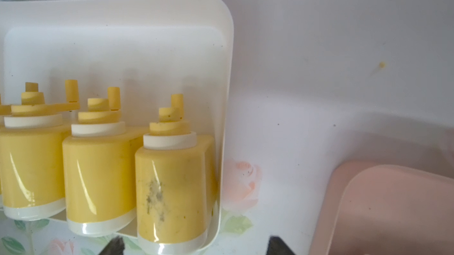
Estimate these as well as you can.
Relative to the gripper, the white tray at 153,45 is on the left.
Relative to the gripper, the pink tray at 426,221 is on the right.
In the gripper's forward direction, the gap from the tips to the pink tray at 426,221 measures 5.9cm.
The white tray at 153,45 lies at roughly 20.8cm from the camera.
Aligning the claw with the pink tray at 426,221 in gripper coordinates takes 18.2cm to the right and 5.3cm down.
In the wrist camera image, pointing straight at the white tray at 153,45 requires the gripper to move up.
